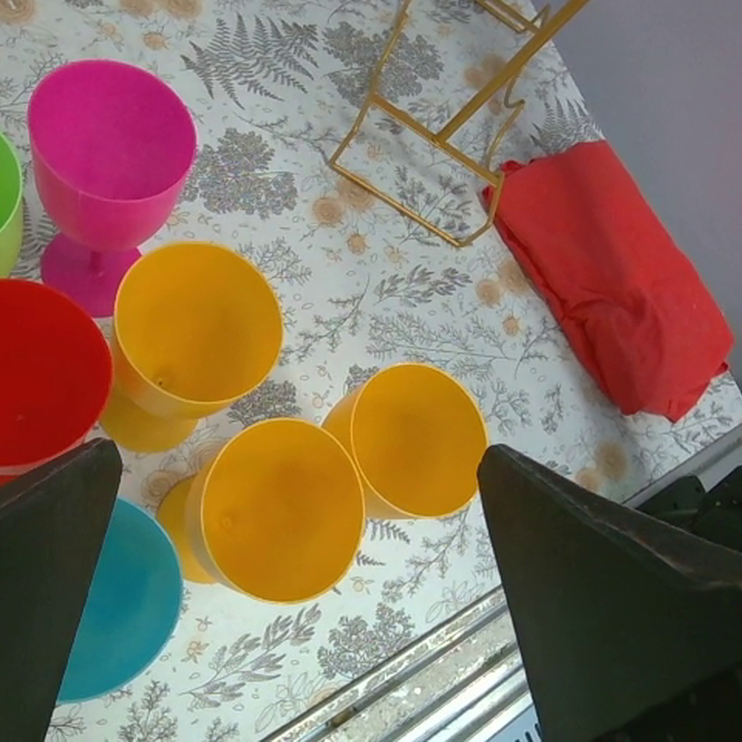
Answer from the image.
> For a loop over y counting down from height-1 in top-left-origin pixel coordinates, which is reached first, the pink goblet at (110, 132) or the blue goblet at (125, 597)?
the blue goblet
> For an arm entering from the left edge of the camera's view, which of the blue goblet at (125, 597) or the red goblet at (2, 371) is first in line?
the red goblet
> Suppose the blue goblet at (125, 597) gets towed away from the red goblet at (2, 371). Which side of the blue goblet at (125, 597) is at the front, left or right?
right
